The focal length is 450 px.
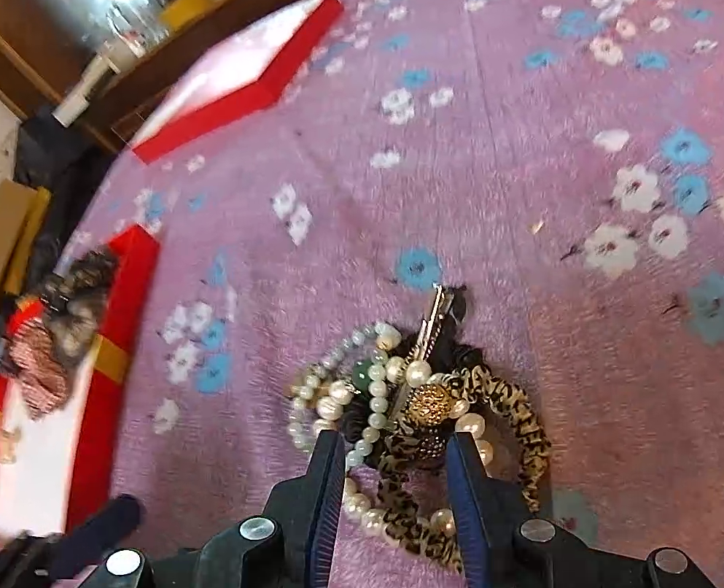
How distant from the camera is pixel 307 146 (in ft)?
1.049

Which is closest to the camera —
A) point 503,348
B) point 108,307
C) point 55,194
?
point 503,348

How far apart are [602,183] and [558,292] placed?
0.062 meters

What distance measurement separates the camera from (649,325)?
13.5 cm

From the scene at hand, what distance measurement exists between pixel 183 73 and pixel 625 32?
3.042ft

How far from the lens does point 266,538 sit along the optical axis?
0.072m

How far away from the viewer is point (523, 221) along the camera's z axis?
0.187 m

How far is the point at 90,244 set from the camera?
0.479 metres

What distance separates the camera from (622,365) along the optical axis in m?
0.133

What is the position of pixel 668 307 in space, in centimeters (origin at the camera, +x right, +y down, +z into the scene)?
(11.0, 0.3, 13.4)

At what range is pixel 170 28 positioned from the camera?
0.769 metres

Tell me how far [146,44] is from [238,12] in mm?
270

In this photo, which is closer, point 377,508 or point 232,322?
point 377,508

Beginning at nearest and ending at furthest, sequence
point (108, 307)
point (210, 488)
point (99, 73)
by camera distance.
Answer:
point (210, 488)
point (108, 307)
point (99, 73)

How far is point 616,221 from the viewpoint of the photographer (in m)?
0.163

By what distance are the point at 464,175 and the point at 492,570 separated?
0.193 meters

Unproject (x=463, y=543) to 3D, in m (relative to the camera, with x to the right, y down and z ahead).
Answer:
(0.022, 0.054, 0.085)

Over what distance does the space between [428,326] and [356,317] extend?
0.047 metres

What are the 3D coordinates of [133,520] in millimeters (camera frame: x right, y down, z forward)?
(-110, 103, 171)

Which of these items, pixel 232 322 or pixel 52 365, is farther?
pixel 52 365

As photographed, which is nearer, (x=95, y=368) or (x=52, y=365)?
(x=95, y=368)

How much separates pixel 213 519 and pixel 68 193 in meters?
1.273

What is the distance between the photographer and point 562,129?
0.681 feet
